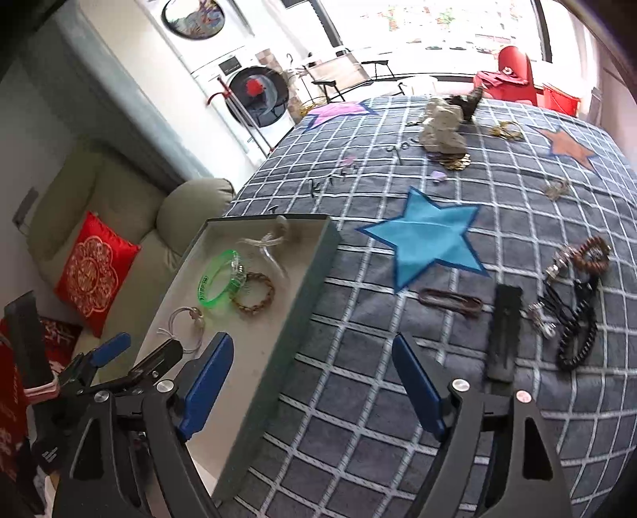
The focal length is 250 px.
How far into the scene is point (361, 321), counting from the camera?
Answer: Close to 20.0 cm.
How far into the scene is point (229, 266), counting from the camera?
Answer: Close to 30.2 cm.
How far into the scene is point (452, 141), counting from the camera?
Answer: Close to 24.5 cm.
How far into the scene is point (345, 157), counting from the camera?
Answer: Close to 34.0 cm.
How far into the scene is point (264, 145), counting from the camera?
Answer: Close to 122.8 cm.
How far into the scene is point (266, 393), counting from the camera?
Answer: Close to 17.3 cm.
